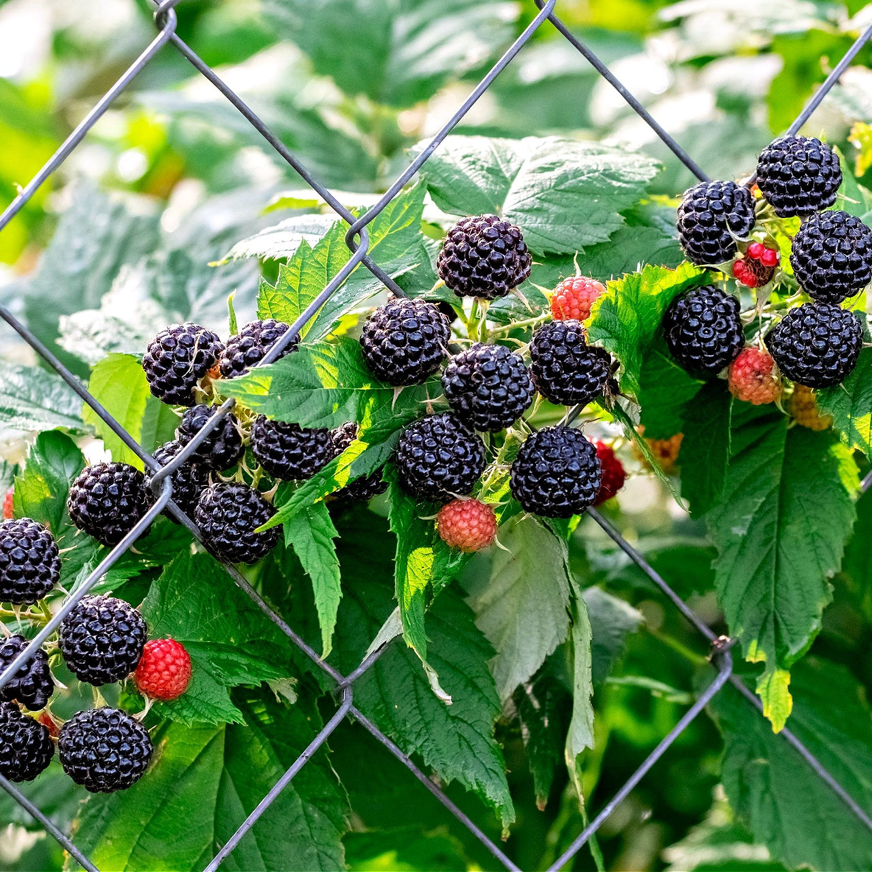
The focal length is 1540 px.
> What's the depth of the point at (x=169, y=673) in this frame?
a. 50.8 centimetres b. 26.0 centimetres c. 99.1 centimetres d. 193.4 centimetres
b
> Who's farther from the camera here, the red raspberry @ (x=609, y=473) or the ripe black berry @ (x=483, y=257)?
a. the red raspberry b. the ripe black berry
a
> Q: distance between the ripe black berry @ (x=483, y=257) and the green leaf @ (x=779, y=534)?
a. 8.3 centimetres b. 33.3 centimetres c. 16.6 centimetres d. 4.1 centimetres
a
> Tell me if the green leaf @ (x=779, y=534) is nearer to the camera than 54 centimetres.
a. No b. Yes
b
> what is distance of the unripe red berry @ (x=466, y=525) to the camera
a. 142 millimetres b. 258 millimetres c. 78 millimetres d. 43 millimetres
b
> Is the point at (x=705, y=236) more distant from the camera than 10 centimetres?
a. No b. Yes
b
